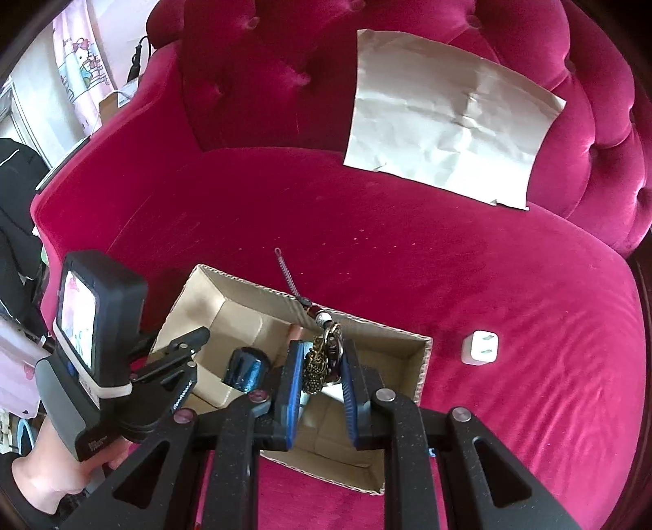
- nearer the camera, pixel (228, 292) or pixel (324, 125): pixel (228, 292)
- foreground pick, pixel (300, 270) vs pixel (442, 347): pixel (442, 347)
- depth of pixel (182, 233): 12.7 in
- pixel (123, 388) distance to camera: 4.1 in
